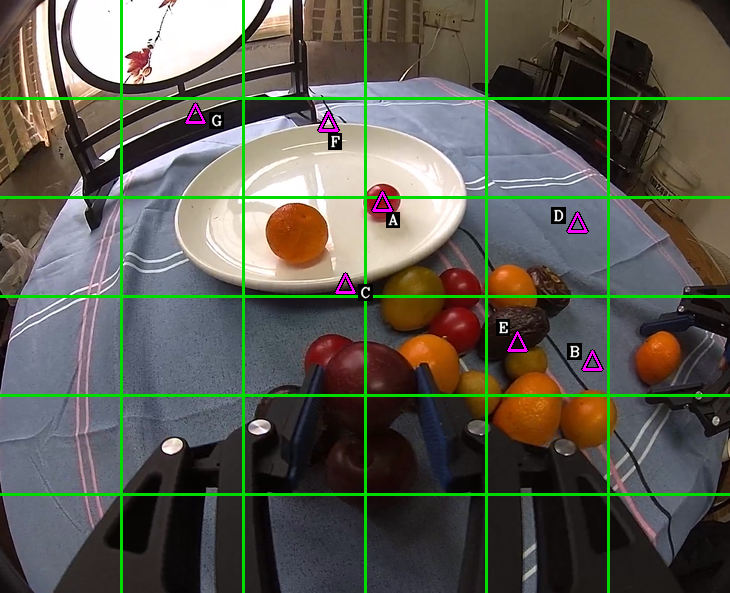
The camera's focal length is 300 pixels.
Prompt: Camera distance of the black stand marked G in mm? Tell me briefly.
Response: The distance between the lens and the black stand marked G is 304 mm.

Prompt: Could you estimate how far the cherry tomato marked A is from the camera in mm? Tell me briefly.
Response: Looking through the camera, the cherry tomato marked A is about 225 mm away.

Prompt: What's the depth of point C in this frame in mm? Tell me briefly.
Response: Measured from the camera, point C is 165 mm away.

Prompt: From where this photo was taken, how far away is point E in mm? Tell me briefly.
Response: Point E is at a depth of 149 mm.

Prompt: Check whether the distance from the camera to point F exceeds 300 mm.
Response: Yes

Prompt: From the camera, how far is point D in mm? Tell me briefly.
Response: The z-distance from the camera to point D is 274 mm.

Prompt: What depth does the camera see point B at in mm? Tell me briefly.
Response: The range from the camera to point B is 171 mm.

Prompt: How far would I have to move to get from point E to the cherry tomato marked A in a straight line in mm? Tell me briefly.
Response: Going straight from point E to the cherry tomato marked A covers 146 mm.

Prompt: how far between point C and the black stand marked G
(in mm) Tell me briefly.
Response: As the crow flies, point C to the black stand marked G is 365 mm.

